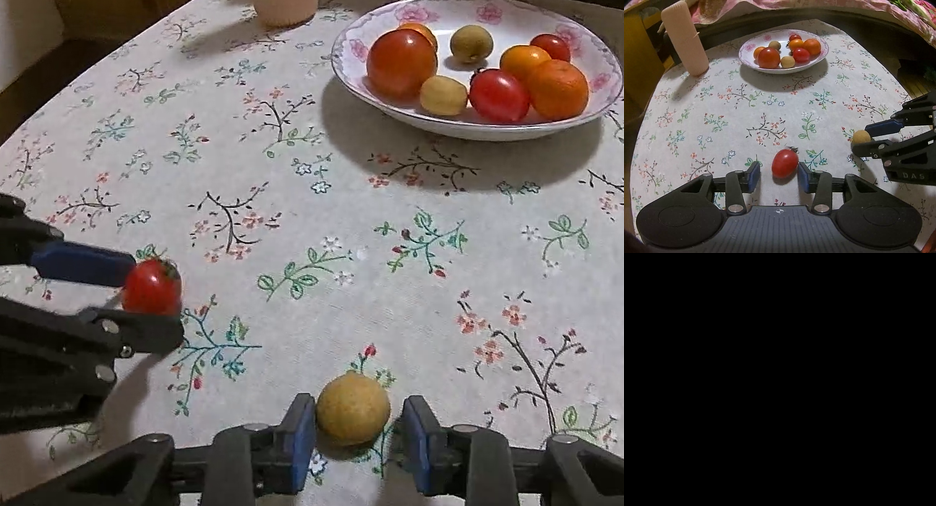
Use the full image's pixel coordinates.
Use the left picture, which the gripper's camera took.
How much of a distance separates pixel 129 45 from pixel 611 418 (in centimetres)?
50.2

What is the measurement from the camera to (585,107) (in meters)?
0.21

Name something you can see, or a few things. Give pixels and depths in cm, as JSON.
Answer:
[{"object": "small tan round fruit", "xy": [353, 409], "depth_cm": 13.2}]

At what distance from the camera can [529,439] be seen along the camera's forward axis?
0.14m

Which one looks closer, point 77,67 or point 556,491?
point 556,491

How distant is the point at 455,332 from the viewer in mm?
178

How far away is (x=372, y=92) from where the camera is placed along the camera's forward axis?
0.26 meters

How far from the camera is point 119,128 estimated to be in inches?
12.78

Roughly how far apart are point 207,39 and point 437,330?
0.35 metres

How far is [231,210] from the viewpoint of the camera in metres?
0.25

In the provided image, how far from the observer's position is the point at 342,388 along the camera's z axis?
0.14 metres

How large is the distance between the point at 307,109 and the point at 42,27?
1.02 m

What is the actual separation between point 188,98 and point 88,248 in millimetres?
180

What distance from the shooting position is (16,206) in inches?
6.90

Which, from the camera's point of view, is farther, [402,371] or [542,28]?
[542,28]

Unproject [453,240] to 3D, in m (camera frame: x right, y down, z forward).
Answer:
(0.065, -0.007, 0.207)

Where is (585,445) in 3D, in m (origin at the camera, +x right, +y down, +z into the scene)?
(0.054, 0.038, 0.074)

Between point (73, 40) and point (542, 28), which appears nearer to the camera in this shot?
point (542, 28)
